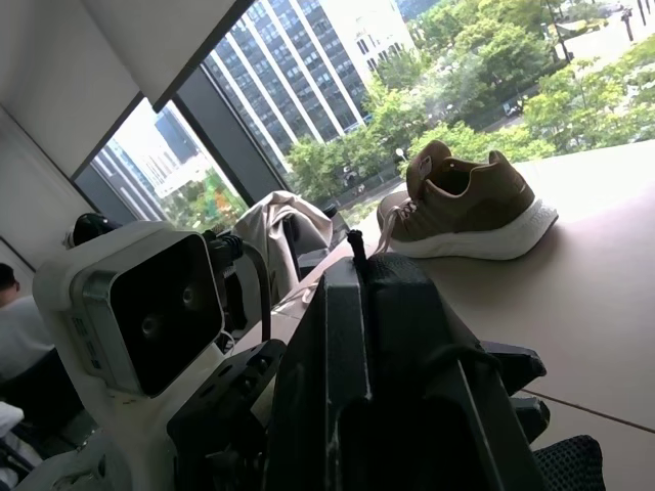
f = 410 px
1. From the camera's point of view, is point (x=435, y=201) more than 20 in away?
No.
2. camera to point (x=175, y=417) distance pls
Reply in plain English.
The camera is separated from point (x=175, y=417) by 0.132 m.
